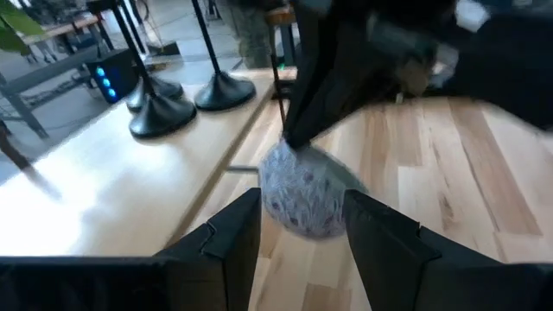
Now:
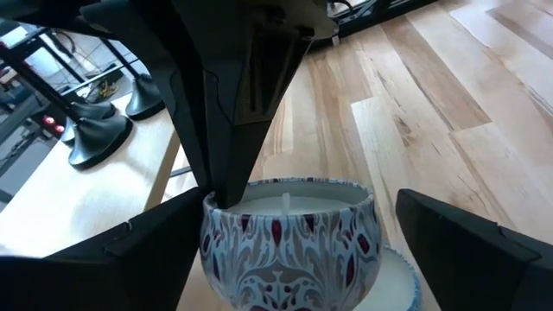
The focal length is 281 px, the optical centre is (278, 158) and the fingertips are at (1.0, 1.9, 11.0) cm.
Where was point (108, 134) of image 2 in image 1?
[174, 115]
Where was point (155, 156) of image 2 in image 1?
[212, 153]
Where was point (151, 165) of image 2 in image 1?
[206, 160]
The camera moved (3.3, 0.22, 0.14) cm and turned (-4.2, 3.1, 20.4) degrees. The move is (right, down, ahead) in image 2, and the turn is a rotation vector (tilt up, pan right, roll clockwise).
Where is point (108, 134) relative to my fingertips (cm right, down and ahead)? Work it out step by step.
In image 1: (174, 115)
Lens distortion: small
Without the rotation = (174, 115) rotated by (4.2, -3.1, -20.4) degrees = (143, 136)
Disparity in x = 143 − 108 = 35 px
Pixels from centre = 143 − 278 = -135 px
Depth = (focal length × move right − pixels from centre × move ahead) ÷ disparity = (281 × 3.3 − (-135) × 0.14) ÷ 35 = (927.3 − (-18.9)) ÷ 35 = 946.2 ÷ 35 = 27.0 cm
Right of the camera ≈ -16.5 cm
Down from the camera ≈ -2.3 cm
From the fingertips = (right, down, depth) − fingertips = (-16.5, -2.3, 27.0) − (1.0, 1.9, 11.0) = (-17.5, -4.2, 16.0) cm
Would the fingertips close on that exact spot? no
